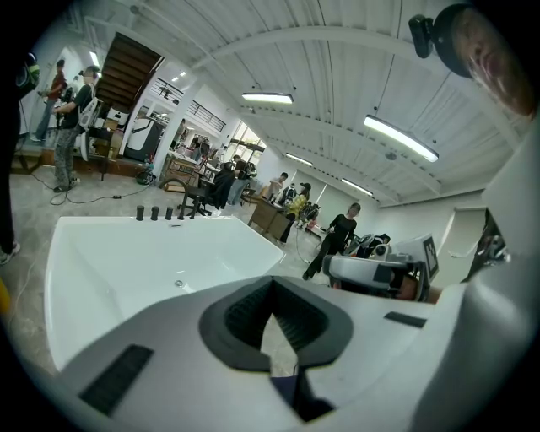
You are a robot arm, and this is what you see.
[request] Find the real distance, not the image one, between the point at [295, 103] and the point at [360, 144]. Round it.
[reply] 5 ft
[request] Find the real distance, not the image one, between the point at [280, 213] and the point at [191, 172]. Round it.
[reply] 7 ft
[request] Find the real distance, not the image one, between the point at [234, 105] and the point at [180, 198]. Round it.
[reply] 9 ft
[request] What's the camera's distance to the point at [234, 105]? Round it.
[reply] 8 ft
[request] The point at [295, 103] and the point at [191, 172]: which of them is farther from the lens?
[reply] the point at [191, 172]
